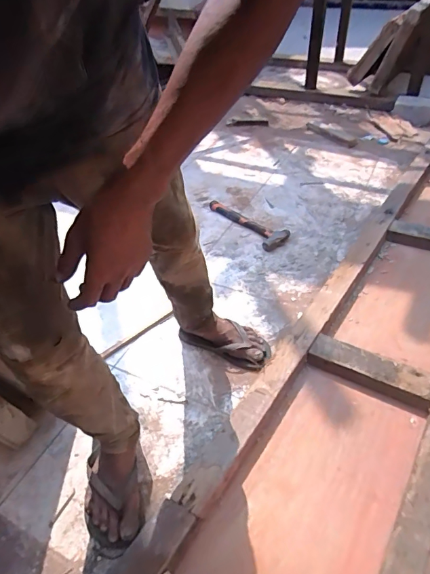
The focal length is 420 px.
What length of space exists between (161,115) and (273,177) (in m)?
1.443

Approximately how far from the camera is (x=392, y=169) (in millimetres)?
1764

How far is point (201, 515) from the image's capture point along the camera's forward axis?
739 mm

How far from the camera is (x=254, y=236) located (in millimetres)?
1477

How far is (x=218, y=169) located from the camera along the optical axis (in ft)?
6.137

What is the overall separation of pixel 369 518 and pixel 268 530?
0.585ft

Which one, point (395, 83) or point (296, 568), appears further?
point (395, 83)

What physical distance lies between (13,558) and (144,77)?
2.760 feet

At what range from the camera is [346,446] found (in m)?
0.852

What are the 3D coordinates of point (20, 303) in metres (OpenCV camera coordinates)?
(-0.220, 0.019, 0.473)

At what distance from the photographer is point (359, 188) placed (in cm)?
169.0

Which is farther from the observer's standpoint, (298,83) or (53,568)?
(298,83)

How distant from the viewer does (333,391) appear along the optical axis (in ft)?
3.092

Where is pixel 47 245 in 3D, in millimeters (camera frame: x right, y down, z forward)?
(-210, -52, 525)

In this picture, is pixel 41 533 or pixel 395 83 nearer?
pixel 41 533

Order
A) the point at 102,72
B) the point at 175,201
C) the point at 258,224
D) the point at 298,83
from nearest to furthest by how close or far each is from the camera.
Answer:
1. the point at 102,72
2. the point at 175,201
3. the point at 258,224
4. the point at 298,83

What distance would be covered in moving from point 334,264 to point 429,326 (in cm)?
36.5

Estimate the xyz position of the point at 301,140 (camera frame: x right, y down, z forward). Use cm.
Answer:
(42.6, -72.3, 205.7)

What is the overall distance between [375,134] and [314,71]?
63.0 centimetres

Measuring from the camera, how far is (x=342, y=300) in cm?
117.2

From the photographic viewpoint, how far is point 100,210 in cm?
41.9

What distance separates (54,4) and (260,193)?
1.480m

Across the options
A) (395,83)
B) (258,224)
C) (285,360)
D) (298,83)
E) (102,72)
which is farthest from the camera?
(298,83)
